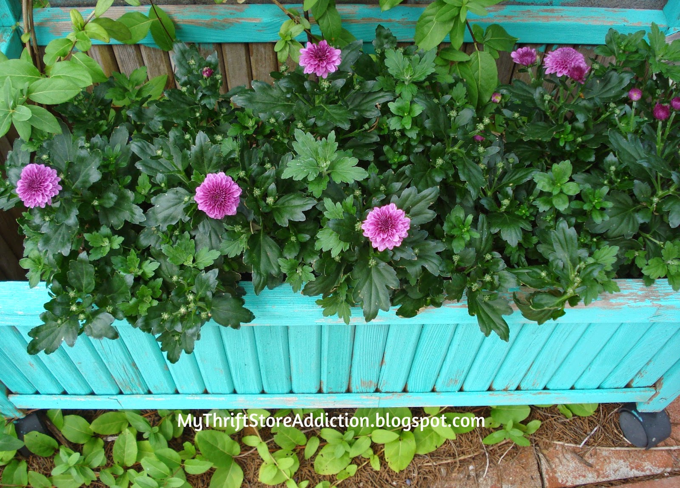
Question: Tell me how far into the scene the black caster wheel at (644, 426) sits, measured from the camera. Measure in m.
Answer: around 0.961 m

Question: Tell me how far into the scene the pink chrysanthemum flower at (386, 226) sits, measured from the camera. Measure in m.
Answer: around 0.649 m

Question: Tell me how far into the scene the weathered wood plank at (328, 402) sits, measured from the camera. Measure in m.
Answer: around 0.927 m

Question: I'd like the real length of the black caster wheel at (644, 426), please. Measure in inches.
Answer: around 3.1 in

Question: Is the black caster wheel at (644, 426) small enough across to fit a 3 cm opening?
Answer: no

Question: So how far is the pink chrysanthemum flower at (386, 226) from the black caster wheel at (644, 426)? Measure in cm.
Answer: around 57.8 cm

